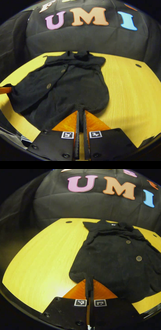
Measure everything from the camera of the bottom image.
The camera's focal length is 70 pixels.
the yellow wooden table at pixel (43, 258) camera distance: 22.1 cm
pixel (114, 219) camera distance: 57.3 cm
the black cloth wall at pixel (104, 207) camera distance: 51.6 cm
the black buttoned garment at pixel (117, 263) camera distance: 18.3 cm
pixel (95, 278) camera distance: 15.1 cm
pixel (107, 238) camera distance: 28.4 cm
